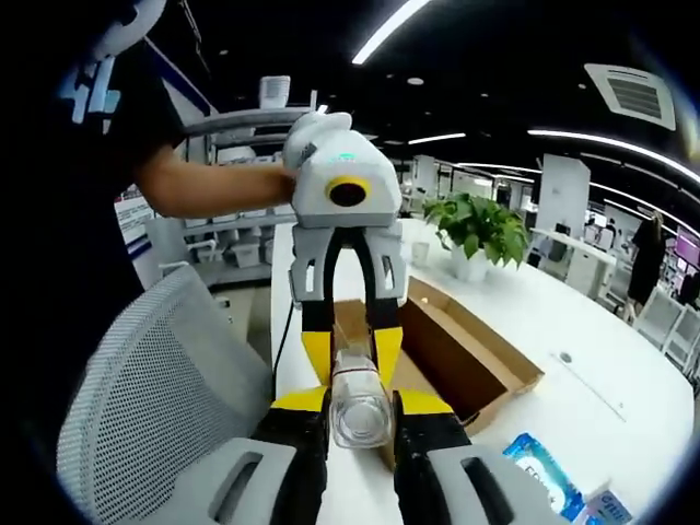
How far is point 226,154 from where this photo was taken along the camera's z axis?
2943 millimetres

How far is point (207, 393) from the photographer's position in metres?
0.202

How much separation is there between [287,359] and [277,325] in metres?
0.115

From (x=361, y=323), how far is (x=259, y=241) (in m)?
2.621

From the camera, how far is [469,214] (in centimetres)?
58.9

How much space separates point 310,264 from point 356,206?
0.056m

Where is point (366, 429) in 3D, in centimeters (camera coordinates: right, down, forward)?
(0.3, 7.0, 9.3)

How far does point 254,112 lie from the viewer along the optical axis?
154.3cm

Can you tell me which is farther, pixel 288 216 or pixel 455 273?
pixel 288 216

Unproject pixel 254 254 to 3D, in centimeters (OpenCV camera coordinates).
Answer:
(-123.3, -31.2, 247.9)

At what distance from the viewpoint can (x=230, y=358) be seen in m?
0.279

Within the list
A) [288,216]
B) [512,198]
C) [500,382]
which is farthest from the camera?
[512,198]

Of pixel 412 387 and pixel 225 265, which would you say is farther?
pixel 225 265

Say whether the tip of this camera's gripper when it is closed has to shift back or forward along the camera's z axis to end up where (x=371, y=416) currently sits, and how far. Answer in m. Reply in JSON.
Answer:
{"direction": "back", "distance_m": 0.034}

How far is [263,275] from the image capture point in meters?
2.368

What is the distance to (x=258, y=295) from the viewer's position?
219.6cm

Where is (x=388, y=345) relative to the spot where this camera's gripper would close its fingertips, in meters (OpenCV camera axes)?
(0.008, -0.011, 0.029)

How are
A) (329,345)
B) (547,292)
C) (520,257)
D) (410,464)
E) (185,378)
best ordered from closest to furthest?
(410,464), (329,345), (185,378), (520,257), (547,292)

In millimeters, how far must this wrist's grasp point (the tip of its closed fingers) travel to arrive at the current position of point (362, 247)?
97

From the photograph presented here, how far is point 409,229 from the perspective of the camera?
4.930ft

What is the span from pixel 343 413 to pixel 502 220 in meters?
0.731

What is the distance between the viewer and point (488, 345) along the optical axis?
16.07 inches

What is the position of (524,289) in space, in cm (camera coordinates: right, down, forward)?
(60.5, 3.0, 70.1)

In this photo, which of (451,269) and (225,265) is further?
(225,265)

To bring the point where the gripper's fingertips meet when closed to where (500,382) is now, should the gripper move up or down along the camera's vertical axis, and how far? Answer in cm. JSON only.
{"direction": "down", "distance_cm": 7.3}

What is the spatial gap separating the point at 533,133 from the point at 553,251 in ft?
7.490

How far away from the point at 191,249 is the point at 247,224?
640mm
